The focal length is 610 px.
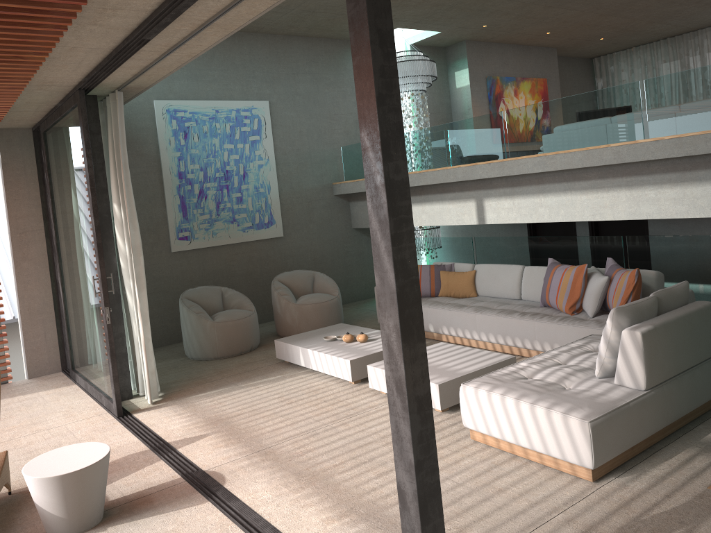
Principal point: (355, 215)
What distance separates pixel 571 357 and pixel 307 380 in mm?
2579

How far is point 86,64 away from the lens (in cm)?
471

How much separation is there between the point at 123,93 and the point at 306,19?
361 cm

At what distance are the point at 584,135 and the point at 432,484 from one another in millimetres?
4882

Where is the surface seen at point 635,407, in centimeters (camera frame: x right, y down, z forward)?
(165, 113, 361)

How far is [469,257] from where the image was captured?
342 inches

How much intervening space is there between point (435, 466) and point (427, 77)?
8443 mm

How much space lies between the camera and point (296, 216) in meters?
9.45

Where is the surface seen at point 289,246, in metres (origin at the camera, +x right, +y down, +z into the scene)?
(-1.00, 0.47, 9.36)

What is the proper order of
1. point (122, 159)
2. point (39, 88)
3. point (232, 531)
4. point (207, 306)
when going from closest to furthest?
point (232, 531) → point (39, 88) → point (122, 159) → point (207, 306)

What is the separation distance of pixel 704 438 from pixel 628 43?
1094 centimetres

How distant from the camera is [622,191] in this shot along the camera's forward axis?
619 centimetres

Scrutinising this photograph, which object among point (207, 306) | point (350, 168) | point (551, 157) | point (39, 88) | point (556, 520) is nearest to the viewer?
point (556, 520)

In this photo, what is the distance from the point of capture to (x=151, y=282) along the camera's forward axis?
8120 mm

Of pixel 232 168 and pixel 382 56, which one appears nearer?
pixel 382 56

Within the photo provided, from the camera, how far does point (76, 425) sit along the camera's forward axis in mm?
5398

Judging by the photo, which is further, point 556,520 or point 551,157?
point 551,157

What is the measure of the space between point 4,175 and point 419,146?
5.16 metres

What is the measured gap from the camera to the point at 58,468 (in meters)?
3.48

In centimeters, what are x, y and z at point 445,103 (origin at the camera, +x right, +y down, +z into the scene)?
(167, -208, 1139)

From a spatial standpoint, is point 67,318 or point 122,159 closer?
point 122,159

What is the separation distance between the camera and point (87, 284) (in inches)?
233

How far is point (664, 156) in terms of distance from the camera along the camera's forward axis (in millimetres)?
5525
